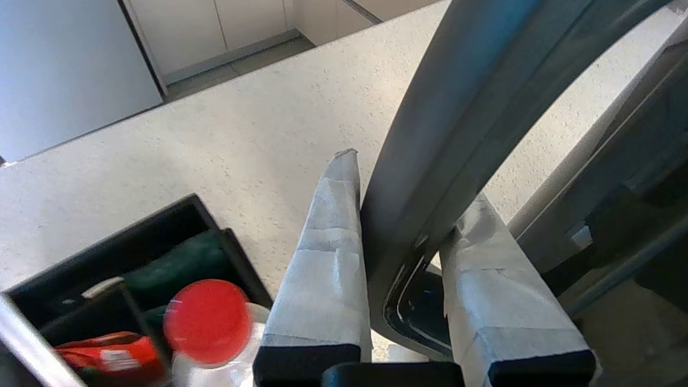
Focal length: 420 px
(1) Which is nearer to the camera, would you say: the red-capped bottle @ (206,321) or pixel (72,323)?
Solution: The red-capped bottle @ (206,321).
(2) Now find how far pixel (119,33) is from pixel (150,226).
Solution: Approximately 62.2 inches.
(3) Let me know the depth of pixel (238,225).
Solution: Approximately 18.3 inches.
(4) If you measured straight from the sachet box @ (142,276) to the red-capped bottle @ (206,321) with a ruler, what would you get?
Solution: Approximately 7.0 inches.
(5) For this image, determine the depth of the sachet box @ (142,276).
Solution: Approximately 12.8 inches.
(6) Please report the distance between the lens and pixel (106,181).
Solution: Approximately 19.8 inches.
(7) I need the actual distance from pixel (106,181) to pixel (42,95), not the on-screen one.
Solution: Approximately 56.8 inches.
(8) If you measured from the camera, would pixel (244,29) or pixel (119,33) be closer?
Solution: Pixel (119,33).
